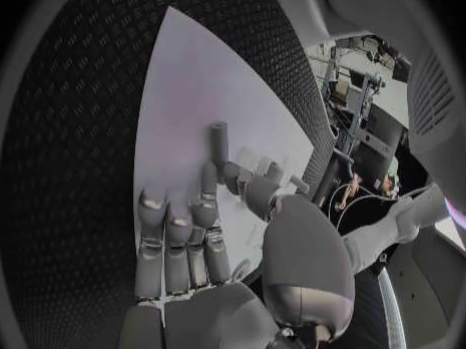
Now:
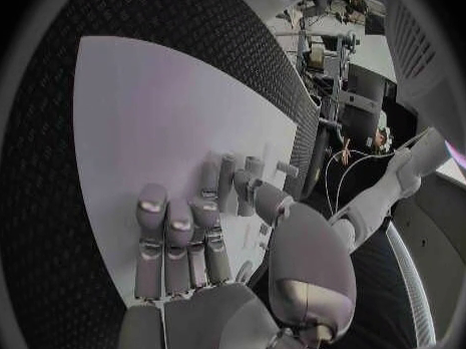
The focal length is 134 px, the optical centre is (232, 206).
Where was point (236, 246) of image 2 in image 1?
[239, 241]
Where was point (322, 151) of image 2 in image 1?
[330, 181]
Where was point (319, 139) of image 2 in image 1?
[329, 169]
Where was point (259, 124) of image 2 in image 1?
[282, 135]
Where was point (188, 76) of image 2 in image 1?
[236, 74]
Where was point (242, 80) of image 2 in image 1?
[275, 92]
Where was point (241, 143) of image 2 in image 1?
[264, 147]
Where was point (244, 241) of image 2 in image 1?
[247, 239]
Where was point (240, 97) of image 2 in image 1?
[271, 106]
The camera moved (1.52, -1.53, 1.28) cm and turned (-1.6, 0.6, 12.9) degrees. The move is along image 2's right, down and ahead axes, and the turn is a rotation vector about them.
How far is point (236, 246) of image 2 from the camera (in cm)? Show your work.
Same point in image 1: (239, 241)
Lens distortion: too large to triangulate
Depth by eye ≈ 24.2 cm
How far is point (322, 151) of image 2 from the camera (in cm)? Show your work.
Same point in image 1: (330, 181)
Lens distortion: too large to triangulate
Depth by eye ≈ 114.5 cm
